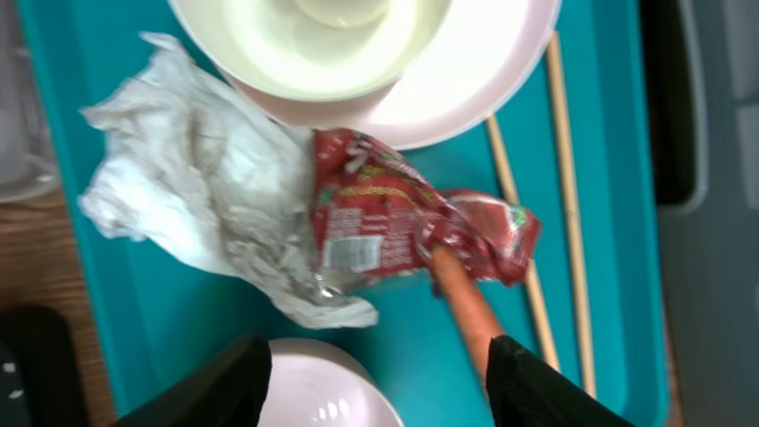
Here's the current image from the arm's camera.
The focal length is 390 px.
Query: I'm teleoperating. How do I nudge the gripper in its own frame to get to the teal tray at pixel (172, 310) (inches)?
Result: Left 4.4 inches, down 2.6 inches, forward 3.6 inches
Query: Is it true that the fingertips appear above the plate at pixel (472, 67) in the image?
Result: No
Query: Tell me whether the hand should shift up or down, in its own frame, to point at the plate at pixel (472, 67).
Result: Up
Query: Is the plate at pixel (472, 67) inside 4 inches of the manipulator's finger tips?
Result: No
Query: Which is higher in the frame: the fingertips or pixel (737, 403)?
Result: The fingertips
